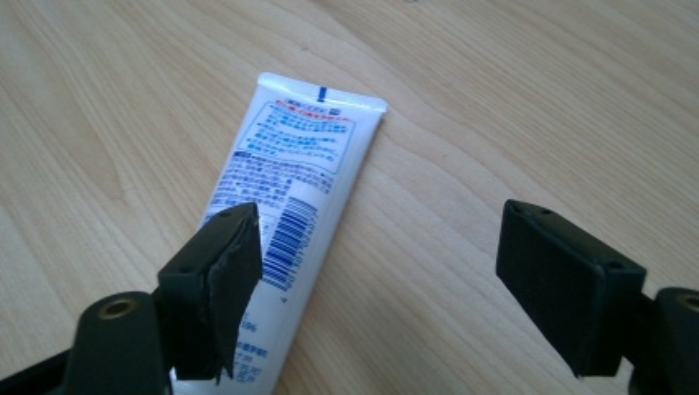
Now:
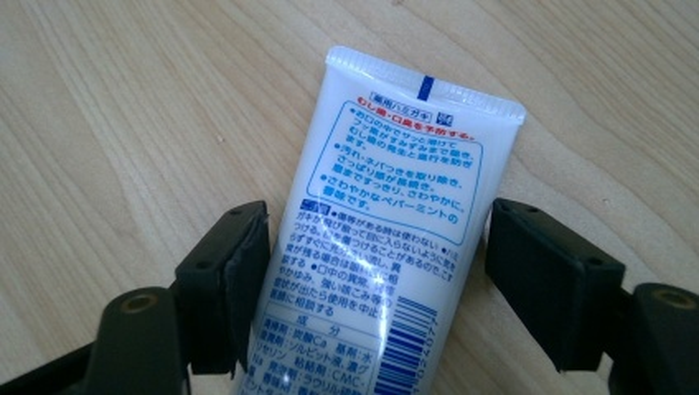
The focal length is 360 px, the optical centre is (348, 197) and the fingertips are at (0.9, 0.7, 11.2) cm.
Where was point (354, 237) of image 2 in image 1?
[264, 168]
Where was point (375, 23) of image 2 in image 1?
[289, 61]
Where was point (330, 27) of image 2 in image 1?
[260, 64]
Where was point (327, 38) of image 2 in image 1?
[258, 71]
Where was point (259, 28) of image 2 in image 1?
[213, 68]
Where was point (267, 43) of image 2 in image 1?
[219, 76]
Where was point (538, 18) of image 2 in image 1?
[395, 53]
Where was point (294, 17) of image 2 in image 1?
[236, 60]
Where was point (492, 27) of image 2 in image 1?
[366, 59]
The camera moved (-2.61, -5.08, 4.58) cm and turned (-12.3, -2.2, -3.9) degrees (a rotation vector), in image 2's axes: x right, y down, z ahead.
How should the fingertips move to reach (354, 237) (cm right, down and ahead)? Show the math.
In image 1: (264, 168)
Lens distortion: small
With the camera's turn undone = (264, 168) rotated by (12.3, 2.2, 3.9) degrees = (280, 83)
Disparity in y = 83 - 237 = -154 px
Pixels from centre = 83 - 197 = -114 px
Depth = (focal length · move down - pixels from centre · move ahead) / disparity = (360 · (-5.08) - (-114) · 4.58) / (-154) = (-1828.8 - (-522.12)) / (-154) = -1306.68 / (-154) = 8.5 cm
Right of the camera = (x - centre x) · depth / focal length = (354 - 348) · 8.5 / 360 = 0.1 cm
Down from the camera = (y - centre y) · depth / focal length = (237 - 197) · 8.5 / 360 = 0.9 cm
Offset = (right, down, depth) - fingertips = (0.1, 0.9, 8.5) - (0.9, 0.7, 11.2) = (-0.8, 0.2, -2.7) cm
Between the fingers? maybe
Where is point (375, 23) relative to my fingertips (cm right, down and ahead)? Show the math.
In image 1: (289, 61)
Lens distortion: small
With the camera's turn undone = (289, 61) rotated by (12.3, 2.2, 3.9) degrees = (310, -39)
Disparity in x = 310 - 375 = -65 px
Pixels from centre = 310 - 348 = -38 px
Depth = (focal length · move right - pixels from centre · move ahead) / disparity = (360 · (-2.61) - (-38) · 4.58) / (-65) = (-939.6 - (-174.04)) / (-65) = -765.56 / (-65) = 11.8 cm
Right of the camera = (x - centre x) · depth / focal length = (375 - 348) · 11.8 / 360 = 0.9 cm
Down from the camera = (y - centre y) · depth / focal length = (23 - 197) · 11.8 / 360 = -5.7 cm
Offset = (right, down, depth) - fingertips = (0.9, -5.7, 11.8) - (0.9, 0.7, 11.2) = (0.0, -6.4, 0.6) cm
Between the fingers? no
